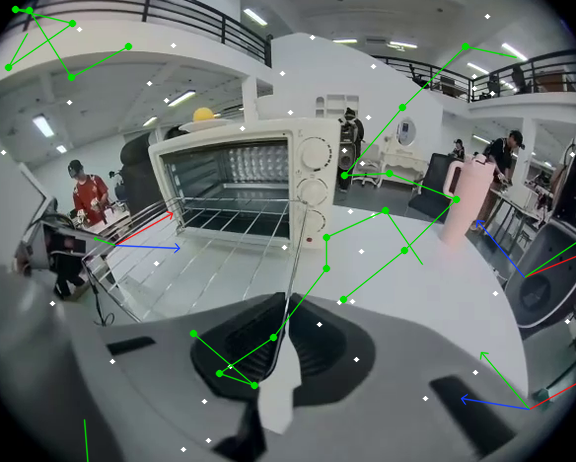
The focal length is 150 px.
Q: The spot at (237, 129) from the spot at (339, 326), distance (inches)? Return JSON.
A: {"result_in": 10.8}
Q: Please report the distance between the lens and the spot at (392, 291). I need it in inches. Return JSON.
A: {"result_in": 9.9}
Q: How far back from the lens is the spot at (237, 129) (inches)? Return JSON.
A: {"result_in": 8.0}
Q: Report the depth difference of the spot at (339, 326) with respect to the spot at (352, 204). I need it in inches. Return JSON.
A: {"result_in": -88.5}
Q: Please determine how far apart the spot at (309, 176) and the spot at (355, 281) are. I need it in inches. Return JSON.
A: {"result_in": 8.8}
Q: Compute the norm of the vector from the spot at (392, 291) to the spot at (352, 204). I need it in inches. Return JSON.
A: {"result_in": 90.6}
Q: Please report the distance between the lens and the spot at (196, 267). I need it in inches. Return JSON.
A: {"result_in": 11.9}
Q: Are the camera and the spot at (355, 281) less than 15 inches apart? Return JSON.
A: {"result": true}
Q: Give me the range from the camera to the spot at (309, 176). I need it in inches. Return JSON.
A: {"result_in": 9.2}
